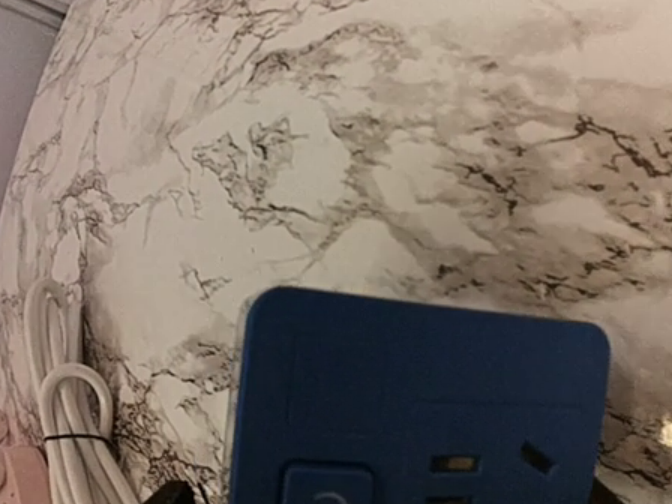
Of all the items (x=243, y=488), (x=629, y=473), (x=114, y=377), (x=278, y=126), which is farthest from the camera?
(x=114, y=377)

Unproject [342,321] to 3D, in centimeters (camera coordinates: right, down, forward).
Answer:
(0.1, 1.1, 7.8)

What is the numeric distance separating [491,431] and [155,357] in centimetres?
18.7

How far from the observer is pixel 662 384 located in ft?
0.323

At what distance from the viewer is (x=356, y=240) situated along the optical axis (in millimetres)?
164

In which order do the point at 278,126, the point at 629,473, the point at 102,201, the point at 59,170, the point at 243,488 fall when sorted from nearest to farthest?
the point at 243,488
the point at 629,473
the point at 278,126
the point at 102,201
the point at 59,170

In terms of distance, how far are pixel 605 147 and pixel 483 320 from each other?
6.8cm

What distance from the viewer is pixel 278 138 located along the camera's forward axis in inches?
7.79

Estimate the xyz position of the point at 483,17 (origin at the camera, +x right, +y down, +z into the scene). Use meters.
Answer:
(0.046, -0.074, 0.147)

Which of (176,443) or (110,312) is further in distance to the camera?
(110,312)

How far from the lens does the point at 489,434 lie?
0.257 ft

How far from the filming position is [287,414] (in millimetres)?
75

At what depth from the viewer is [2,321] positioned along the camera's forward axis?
42.7cm

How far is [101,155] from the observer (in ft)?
1.041

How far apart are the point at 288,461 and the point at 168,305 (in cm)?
16.8

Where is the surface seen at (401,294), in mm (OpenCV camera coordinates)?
(19, 12, 149)

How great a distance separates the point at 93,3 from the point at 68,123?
141 millimetres

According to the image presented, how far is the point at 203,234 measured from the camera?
21.9 cm

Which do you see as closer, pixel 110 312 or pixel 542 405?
pixel 542 405

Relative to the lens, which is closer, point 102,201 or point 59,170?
point 102,201

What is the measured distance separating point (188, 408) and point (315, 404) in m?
0.149

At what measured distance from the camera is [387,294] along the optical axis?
15.2cm

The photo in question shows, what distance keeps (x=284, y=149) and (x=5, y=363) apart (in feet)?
1.259
